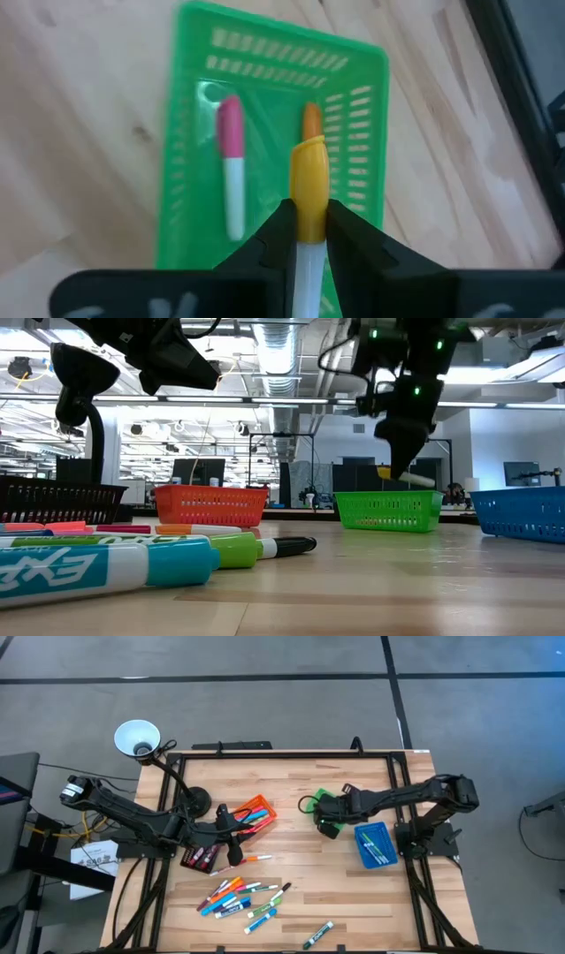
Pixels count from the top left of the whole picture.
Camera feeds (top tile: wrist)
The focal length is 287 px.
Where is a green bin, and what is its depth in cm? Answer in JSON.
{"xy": [273, 132], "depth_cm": 19.3}
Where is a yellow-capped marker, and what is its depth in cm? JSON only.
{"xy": [308, 190], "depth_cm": 9.7}
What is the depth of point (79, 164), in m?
0.154
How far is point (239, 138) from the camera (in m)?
0.174
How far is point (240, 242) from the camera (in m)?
0.184
